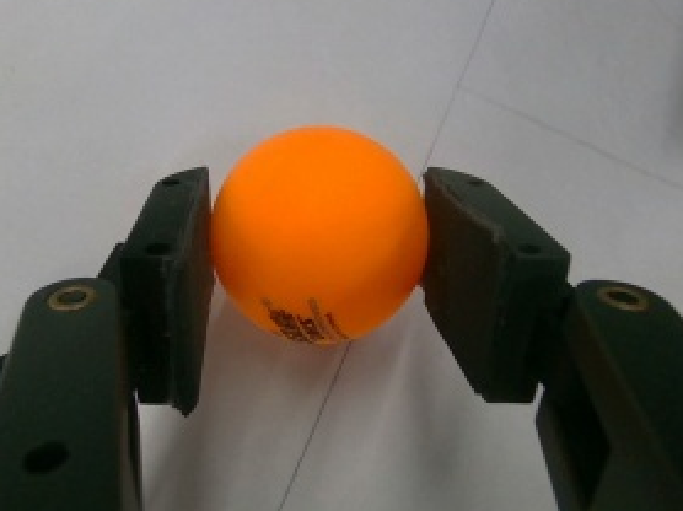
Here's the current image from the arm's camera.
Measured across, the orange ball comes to 0.036 m.
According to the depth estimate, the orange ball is 0.077 m from the camera.
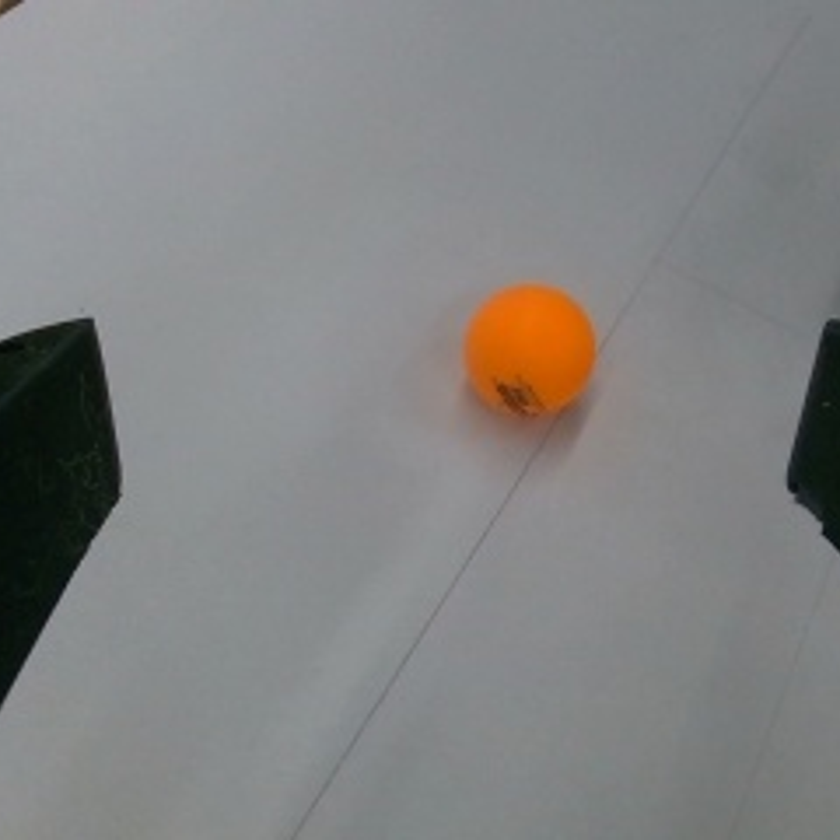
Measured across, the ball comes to 0.039 m.
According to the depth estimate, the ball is 0.217 m from the camera.
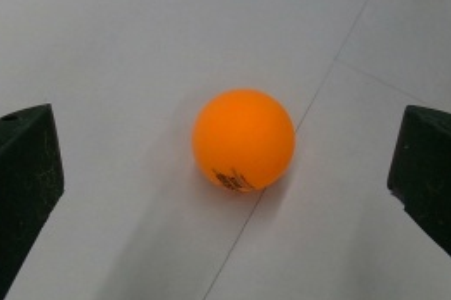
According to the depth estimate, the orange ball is 0.131 m from the camera.
